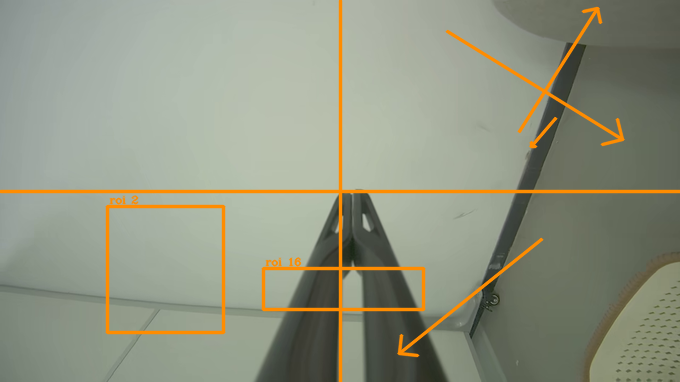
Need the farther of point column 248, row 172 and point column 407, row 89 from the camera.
Of point column 248, row 172 and point column 407, row 89, the one sitting further away is point column 248, row 172.
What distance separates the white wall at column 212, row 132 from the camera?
The photo places the white wall at column 212, row 132 at a depth of 710 millimeters.
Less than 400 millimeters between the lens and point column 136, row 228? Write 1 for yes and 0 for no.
0
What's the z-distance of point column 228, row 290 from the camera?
The photo places point column 228, row 290 at a depth of 1029 millimeters.
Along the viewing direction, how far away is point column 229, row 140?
The distance between the lens and point column 229, row 140 is 722 millimeters.
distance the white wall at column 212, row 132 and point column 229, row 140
A string stretched from the white wall at column 212, row 132 to point column 229, row 140 would measure 44 millimeters.
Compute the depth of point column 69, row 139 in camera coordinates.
The range from the camera to point column 69, row 139 is 710 millimeters.
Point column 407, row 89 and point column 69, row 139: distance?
The estimated distance from point column 69, row 139 to point column 407, row 89 is 936 millimeters.
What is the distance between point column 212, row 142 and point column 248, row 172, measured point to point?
Point column 212, row 142 and point column 248, row 172 sit about 123 millimeters from each other.
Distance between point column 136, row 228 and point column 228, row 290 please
Measured in 3D, the distance from point column 136, row 228 to point column 228, row 290 is 387 millimeters.
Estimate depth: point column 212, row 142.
The camera is separated from point column 212, row 142 by 723 millimeters.
